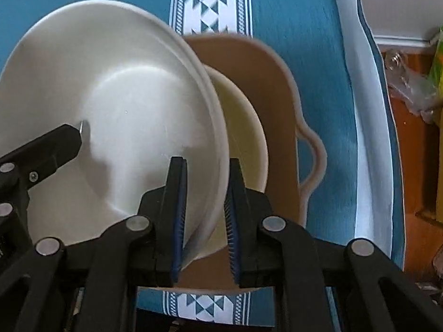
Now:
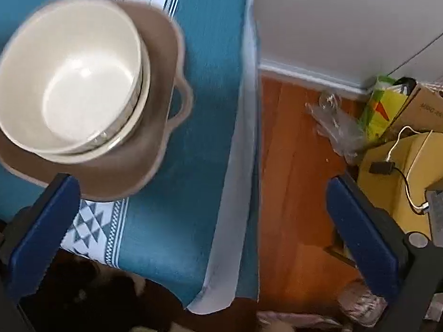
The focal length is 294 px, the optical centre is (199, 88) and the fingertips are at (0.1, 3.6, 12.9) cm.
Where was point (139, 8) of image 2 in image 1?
[216, 41]
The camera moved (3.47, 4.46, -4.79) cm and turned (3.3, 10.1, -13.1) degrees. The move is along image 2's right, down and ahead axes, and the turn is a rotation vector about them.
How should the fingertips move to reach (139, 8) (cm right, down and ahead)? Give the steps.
Same point in image 1: (216, 41)
Lens distortion: small
Without the rotation = (216, 41) rotated by (-3.3, -10.1, 13.1) degrees = (173, 57)
Disparity in y = 57 − 8 = 49 px
Pixels from centre = 57 − 88 = -31 px
Depth = (focal length × move down − pixels from centre × move ahead) / disparity = (294 × 4.46 − (-31) × (-4.79)) / 49 = (1311.24 − 148.49) / 49 = 1162.75 / 49 = 23.7 cm
Right of the camera ≈ -5.0 cm
Down from the camera ≈ -6.8 cm
From the fingertips = (right, down, depth) − fingertips = (-5.0, -6.8, 23.7) − (0.1, 3.6, 12.9) = (-5.1, -10.4, 10.8) cm
Between the fingers? no
